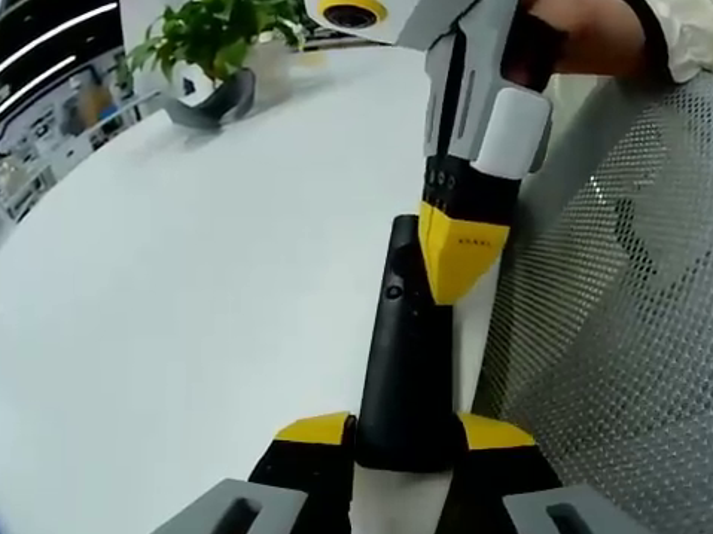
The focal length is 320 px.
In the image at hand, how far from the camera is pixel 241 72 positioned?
1.532ft

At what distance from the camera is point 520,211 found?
0.203 m

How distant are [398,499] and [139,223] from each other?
1.150 ft

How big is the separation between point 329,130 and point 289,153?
0.073m

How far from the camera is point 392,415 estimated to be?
110mm

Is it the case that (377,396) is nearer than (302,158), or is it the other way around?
(377,396)

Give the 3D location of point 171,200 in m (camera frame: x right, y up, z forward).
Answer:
(-0.216, 0.073, 0.313)

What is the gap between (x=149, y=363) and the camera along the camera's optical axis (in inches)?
6.55

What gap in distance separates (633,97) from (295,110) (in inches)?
18.73

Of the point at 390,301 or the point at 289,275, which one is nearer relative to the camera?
the point at 390,301

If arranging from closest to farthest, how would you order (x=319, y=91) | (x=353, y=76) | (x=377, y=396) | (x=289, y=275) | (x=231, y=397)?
(x=377, y=396) → (x=231, y=397) → (x=289, y=275) → (x=319, y=91) → (x=353, y=76)

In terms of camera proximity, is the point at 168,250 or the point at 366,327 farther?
the point at 168,250

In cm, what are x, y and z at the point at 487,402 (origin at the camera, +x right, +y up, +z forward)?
(5.9, -6.5, 12.9)

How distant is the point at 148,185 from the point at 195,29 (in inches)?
12.08

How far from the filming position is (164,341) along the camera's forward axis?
0.583 feet

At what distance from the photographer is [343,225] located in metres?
0.235

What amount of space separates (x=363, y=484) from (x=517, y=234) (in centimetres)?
17.9

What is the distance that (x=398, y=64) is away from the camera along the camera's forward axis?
709 millimetres

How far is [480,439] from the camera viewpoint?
8.3 centimetres

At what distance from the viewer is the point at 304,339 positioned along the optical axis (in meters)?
0.169

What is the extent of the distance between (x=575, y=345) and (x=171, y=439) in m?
0.210

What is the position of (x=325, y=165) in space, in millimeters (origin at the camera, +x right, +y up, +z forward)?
(-34, 102, 309)

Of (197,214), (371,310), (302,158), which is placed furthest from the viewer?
(302,158)
